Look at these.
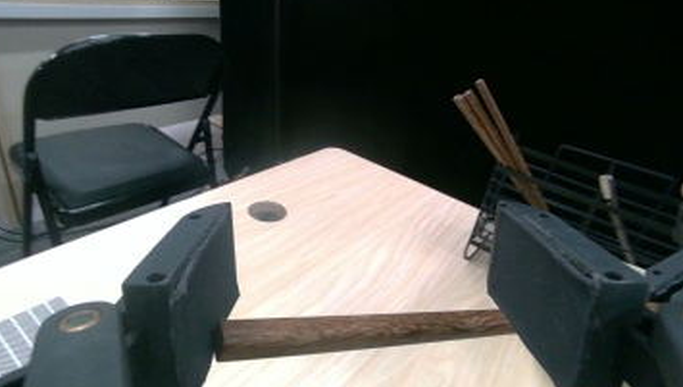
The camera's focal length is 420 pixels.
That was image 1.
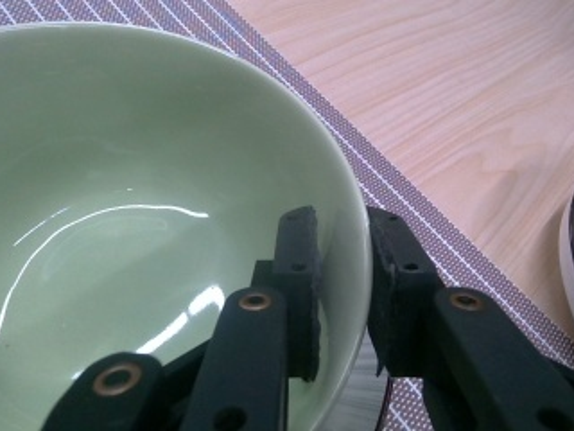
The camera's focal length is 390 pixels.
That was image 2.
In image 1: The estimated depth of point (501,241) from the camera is 9.9 cm.
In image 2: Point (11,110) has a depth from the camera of 11.8 cm.
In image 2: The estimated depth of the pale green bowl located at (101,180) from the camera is 16.1 cm.
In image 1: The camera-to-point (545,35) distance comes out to 101.7 cm.
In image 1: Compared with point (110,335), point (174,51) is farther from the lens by 81.4 cm.
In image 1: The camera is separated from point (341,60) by 143.0 cm.
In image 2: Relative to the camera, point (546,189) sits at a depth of 22.2 cm.
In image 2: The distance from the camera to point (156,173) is 16.5 cm.
